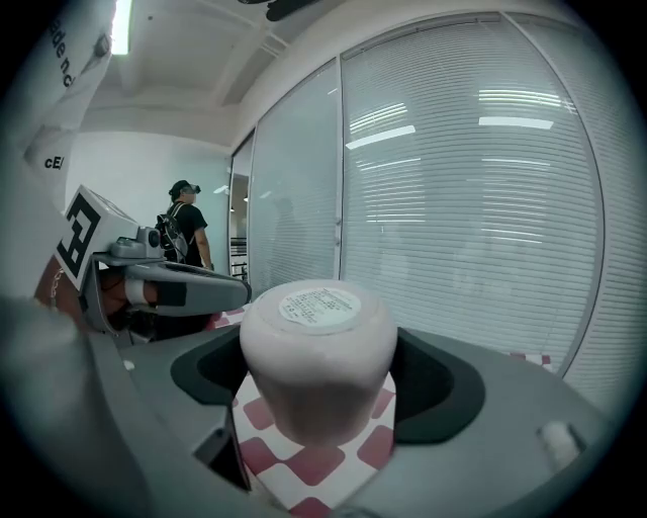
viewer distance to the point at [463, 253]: 16 inches
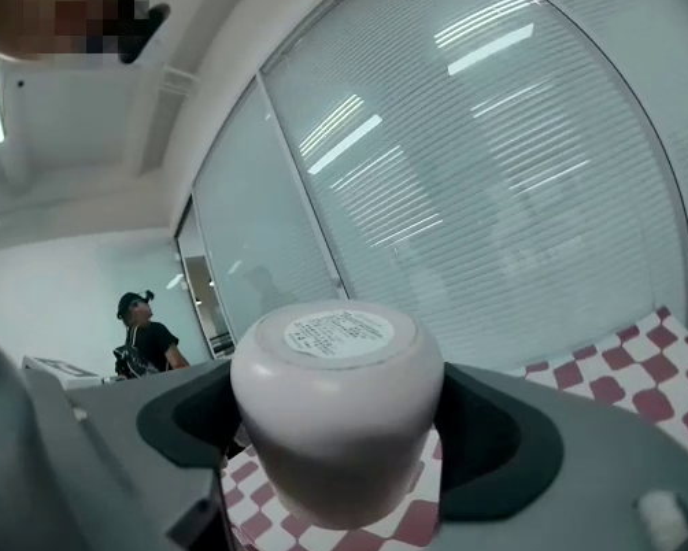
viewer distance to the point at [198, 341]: 77 inches
